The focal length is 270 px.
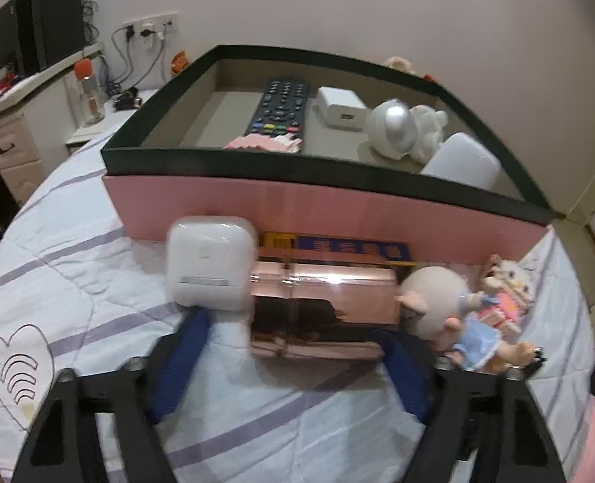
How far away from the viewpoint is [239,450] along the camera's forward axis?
0.08 m

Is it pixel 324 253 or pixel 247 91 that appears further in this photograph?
pixel 247 91

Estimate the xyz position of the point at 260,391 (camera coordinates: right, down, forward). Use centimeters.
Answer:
(-1.5, 6.1, 9.5)

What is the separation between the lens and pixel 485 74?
0.85 meters

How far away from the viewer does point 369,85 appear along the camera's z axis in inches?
10.57

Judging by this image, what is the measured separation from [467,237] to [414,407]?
0.355 feet

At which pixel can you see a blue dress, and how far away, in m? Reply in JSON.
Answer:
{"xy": [478, 344], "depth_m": 0.100}

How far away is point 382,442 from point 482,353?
2.45 inches

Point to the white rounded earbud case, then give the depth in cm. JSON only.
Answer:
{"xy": [208, 265], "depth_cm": 10.6}

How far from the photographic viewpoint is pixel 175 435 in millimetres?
76

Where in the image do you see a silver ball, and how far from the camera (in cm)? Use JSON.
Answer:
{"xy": [393, 129], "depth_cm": 18.4}

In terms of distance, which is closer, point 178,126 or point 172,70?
point 178,126

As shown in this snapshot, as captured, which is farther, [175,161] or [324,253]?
[324,253]

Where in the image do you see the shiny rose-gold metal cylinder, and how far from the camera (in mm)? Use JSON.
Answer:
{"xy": [322, 308], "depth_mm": 92}

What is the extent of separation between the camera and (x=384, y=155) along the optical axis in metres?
0.21

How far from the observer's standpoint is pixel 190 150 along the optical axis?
0.310 ft

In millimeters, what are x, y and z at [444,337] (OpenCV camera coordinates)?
(66, 43, 101)

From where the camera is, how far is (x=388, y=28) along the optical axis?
75.6 centimetres

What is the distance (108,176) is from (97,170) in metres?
0.10

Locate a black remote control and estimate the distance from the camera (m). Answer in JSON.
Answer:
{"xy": [279, 106], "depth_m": 0.211}

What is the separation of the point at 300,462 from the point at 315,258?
0.281 feet

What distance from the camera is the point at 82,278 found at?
108 millimetres
